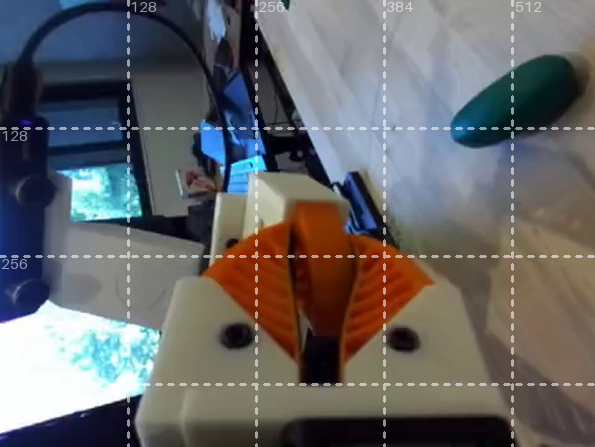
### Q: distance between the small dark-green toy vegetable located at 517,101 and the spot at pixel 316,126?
38.7cm.

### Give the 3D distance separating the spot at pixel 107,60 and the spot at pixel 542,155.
459.5cm.

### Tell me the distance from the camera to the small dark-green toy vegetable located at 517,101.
23.7cm.

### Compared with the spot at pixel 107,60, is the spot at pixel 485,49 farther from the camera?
No.

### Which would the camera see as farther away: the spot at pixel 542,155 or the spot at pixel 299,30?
The spot at pixel 299,30.

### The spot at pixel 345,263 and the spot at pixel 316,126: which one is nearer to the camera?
The spot at pixel 345,263.

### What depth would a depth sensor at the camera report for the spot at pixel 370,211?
46.6cm.

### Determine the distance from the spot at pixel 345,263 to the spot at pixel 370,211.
31.6cm.

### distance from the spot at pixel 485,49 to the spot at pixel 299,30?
38.2cm.

